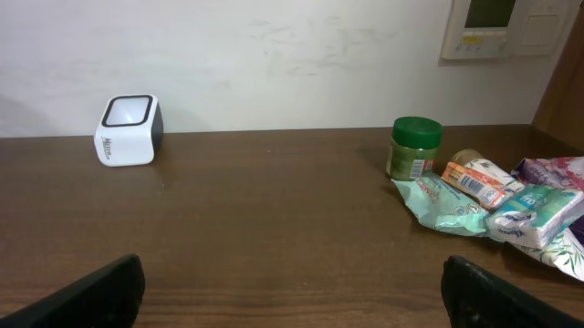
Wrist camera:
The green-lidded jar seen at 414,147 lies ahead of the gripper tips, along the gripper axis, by 30.8cm.
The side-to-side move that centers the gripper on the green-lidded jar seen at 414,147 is 17.0cm right.
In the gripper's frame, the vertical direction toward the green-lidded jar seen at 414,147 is down.
